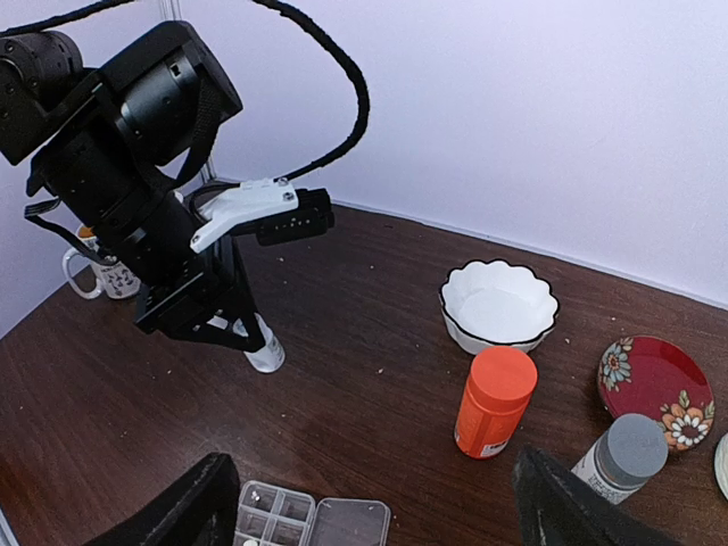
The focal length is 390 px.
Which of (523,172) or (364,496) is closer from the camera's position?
(364,496)

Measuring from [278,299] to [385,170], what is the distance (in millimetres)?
289

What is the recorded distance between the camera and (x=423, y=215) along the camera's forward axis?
650 millimetres

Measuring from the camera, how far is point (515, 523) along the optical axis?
0.263m

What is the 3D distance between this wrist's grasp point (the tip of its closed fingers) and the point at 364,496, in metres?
0.249

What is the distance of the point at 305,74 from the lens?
60.3cm

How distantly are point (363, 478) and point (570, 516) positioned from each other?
285mm

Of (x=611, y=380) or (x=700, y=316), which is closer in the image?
(x=611, y=380)

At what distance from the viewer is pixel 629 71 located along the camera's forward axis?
1.208 ft

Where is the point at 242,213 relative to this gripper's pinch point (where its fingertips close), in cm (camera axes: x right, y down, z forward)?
(-7.9, -8.9, 13.4)

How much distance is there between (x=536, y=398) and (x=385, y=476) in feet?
0.572

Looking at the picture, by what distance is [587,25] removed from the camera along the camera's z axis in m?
0.365

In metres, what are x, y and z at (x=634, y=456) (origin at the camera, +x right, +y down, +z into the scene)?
(0.178, 0.125, 0.196)

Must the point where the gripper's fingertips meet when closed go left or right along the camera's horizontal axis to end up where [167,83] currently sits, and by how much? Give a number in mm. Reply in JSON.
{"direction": "left", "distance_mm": 103}

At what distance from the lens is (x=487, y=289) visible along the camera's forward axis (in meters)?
0.469

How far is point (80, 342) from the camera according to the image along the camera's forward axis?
0.446m

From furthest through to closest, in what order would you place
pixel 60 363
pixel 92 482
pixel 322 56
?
pixel 322 56 → pixel 60 363 → pixel 92 482

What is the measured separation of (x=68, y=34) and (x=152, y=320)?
0.678 m

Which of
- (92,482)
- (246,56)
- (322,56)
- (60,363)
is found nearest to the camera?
(92,482)

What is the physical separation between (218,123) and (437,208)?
19.24 inches

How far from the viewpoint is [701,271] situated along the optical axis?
441 mm

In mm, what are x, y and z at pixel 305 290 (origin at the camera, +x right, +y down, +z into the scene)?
(-86, 27, 514)

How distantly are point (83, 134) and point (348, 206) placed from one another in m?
0.549

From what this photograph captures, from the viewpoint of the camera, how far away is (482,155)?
53.9cm

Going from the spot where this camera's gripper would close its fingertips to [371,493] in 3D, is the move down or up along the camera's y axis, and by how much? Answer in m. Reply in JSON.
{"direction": "down", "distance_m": 0.140}

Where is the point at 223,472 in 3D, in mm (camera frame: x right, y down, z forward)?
(-39, 55, 90)

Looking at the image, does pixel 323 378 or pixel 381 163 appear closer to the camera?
pixel 323 378
